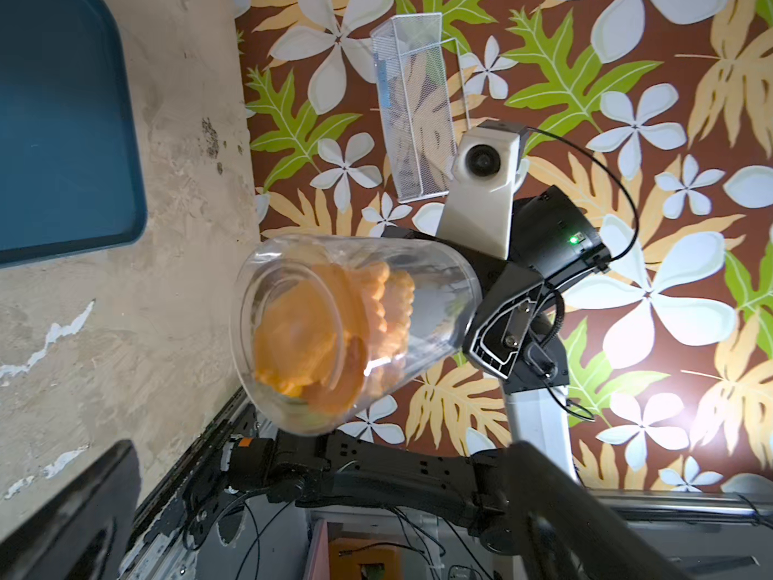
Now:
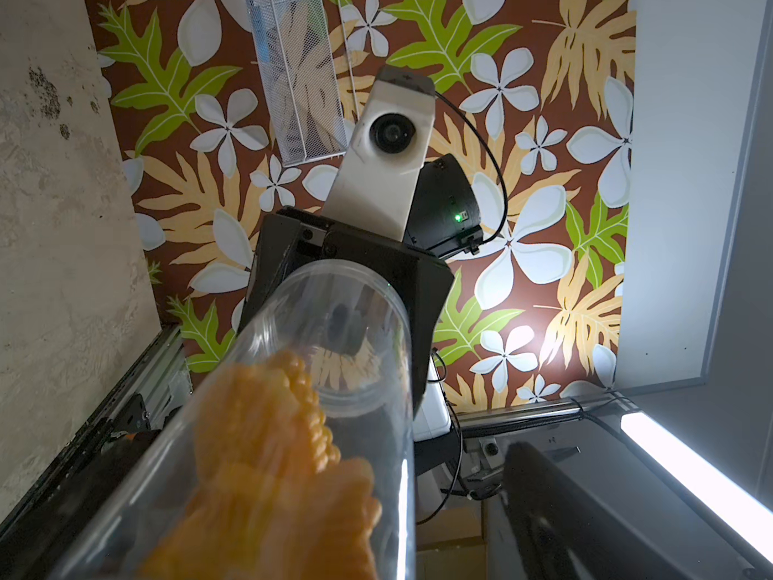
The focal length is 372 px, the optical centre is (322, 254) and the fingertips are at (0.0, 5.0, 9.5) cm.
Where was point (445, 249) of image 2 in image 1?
[563, 276]
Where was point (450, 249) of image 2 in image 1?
[569, 275]
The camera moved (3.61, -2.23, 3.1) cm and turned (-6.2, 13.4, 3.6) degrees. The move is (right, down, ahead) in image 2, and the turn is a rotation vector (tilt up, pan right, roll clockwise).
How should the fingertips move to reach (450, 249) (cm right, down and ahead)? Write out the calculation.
Same point in image 1: (569, 275)
Lens distortion: small
Corrected for the turn = (569, 275) rotated by (6.2, -13.4, -3.6) degrees = (459, 223)
Parallax in y = 223 − 249 = -26 px
Pixels from centre = 223 − 254 = -31 px
Depth = (focal length × move down − pixels from centre × move ahead) ÷ parallax = (372 × (-2.23) − (-31) × 3.1) ÷ (-26) = (-829.56 − (-96.1)) ÷ (-26) = -733.46 ÷ (-26) = 28.2 cm
Right of the camera = (x − centre x) × depth ÷ focal length = (450 − 322) × 28.2 ÷ 372 = 9.7 cm
Down from the camera = (y − centre y) × depth ÷ focal length = (249 − 254) × 28.2 ÷ 372 = -0.4 cm
Offset = (right, down, depth) − fingertips = (9.7, -0.4, 28.2) − (0.0, 5.0, 9.5) = (9.7, -5.4, 18.7) cm
Between the fingers? no
